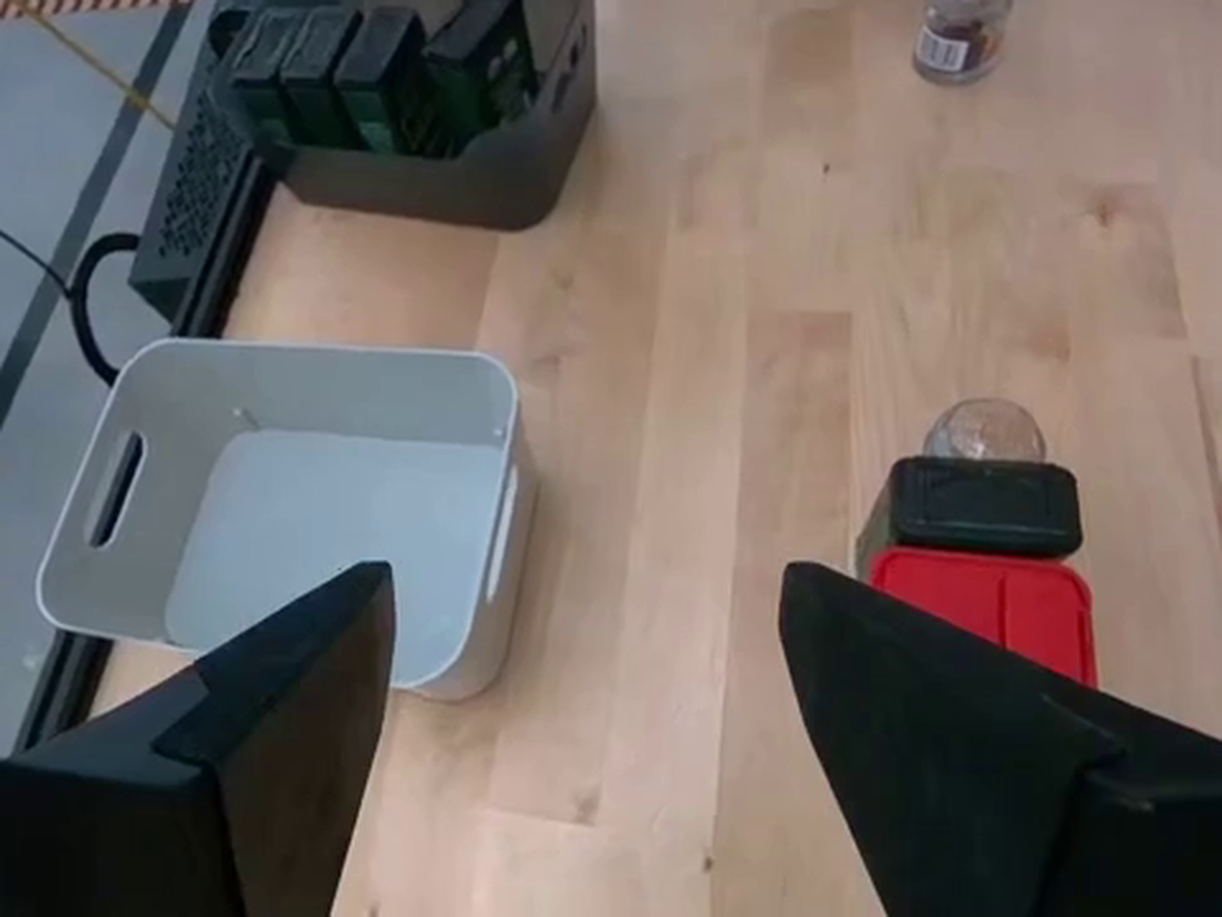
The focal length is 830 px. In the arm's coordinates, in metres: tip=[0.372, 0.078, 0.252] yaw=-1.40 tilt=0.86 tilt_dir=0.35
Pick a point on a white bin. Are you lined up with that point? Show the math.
White bin: pixel (332, 457)
Spot straight below the gripper: (674, 810)
Offset right in the image ≈ -0.158 m
Offset up in the image ≈ 0.173 m
Image right, in the arm's axes = (cos(yaw), sin(yaw)) = (cos(-1.40), sin(-1.40)) = (0.170, -0.985)
Image up, in the arm's axes = (-sin(yaw), cos(yaw)) = (0.985, 0.170)
Move = offset right × image right + offset up × image up = -0.158 × (0.170, -0.985) + 0.173 × (0.985, 0.170) = (0.144, 0.185) m
Goal = tip + move = (0.372, 0.078) + (0.144, 0.185) = (0.516, 0.263) m
Distance to move = √(0.144² + 0.185²) = 0.234 m
Lined up (within 0.02 m)? 0.234 ≥ 0.02, so no
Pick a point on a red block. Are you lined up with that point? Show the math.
Red block: pixel (1017, 599)
Spot straight below the gripper: (674, 810)
Offset right in the image ≈ 0.115 m
Offset up in the image ≈ 0.050 m
Image right, in the arm's axes = (cos(yaw), sin(yaw)) = (cos(-1.40), sin(-1.40)) = (0.170, -0.985)
Image up, in the arm's axes = (-sin(yaw), cos(yaw)) = (0.985, 0.170)
Move = offset right × image right + offset up × image up = 0.115 × (0.170, -0.985) + 0.050 × (0.985, 0.170) = (0.069, -0.105) m
Goal = tip + move = (0.372, 0.078) + (0.069, -0.105) = (0.441, -0.027) m
Distance to move = √(0.069² + (-0.105)²) = 0.126 m
Lined up (within 0.02 m)? 0.126 ≥ 0.02, so no
